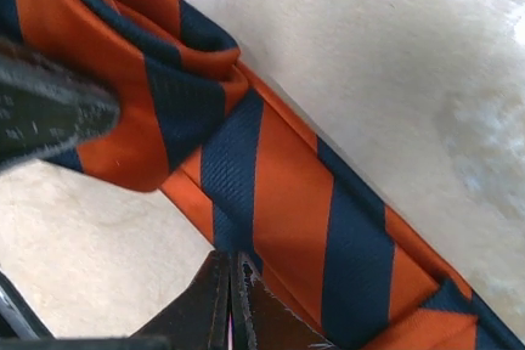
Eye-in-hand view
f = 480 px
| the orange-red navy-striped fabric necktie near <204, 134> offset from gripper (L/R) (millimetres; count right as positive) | -7 |
